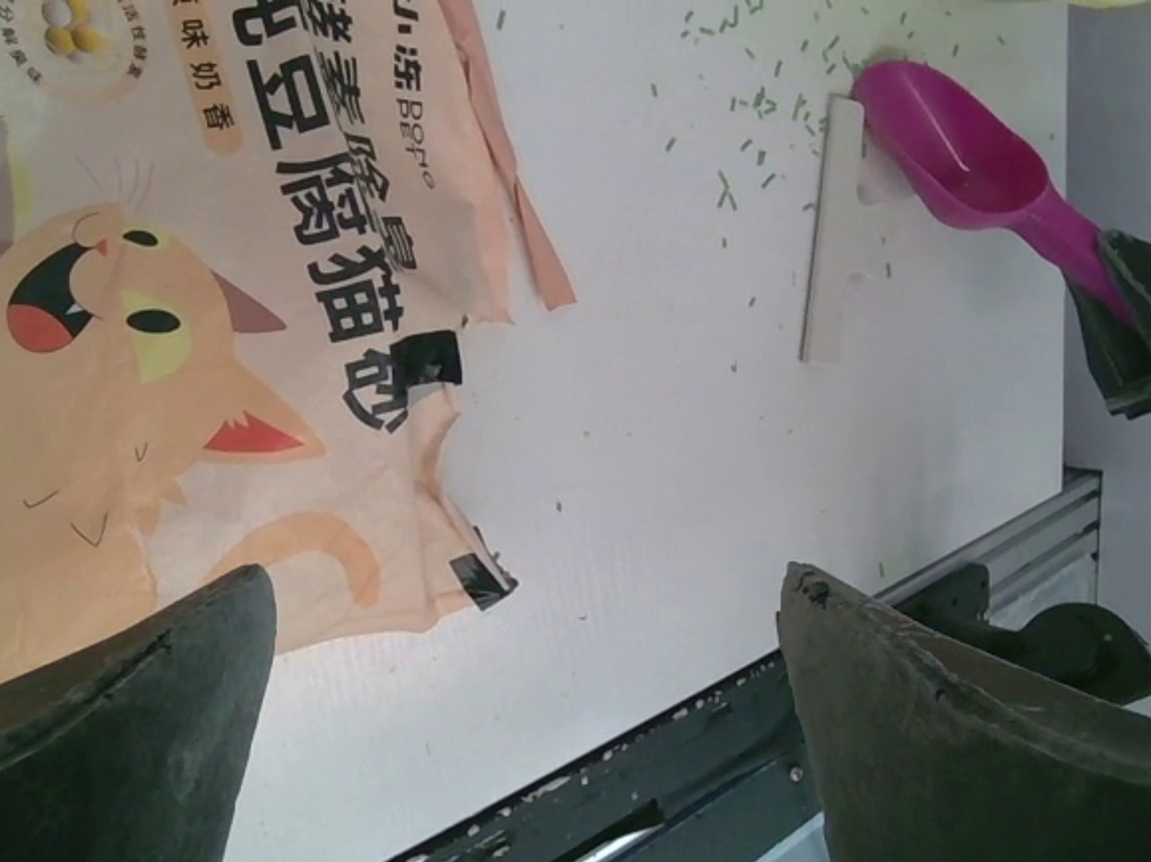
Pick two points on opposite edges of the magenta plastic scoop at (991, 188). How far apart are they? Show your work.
Physical span ≈ 19.9 cm
Edge pixels: (861, 73), (1130, 311)
Apparent span = √((1130 − 861)² + (311 − 73)²) = 359 px
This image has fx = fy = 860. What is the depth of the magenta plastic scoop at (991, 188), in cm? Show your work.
Distance = focal length × physical span / apparent span = 860 × 19.9 / 359 = 47.7 cm
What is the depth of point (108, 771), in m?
0.091
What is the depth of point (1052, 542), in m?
0.710
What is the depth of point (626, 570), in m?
0.427
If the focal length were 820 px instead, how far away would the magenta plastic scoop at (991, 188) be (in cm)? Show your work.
Distance = focal length × physical span / apparent span = 820 × 19.9 / 359 = 45.5 cm
